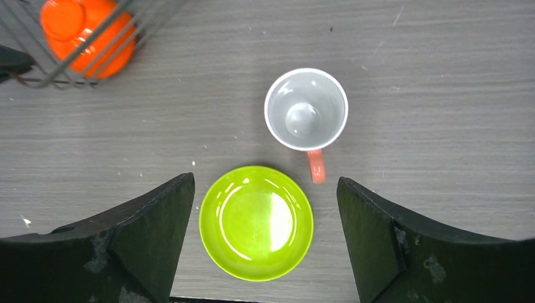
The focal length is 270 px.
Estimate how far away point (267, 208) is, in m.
0.37
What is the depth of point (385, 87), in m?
0.36
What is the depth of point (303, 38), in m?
0.37
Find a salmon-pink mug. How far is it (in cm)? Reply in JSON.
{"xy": [305, 105], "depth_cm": 36.3}
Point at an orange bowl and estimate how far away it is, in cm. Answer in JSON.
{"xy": [71, 17], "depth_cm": 31.2}
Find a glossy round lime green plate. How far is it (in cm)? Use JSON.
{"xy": [255, 217], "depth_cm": 36.9}
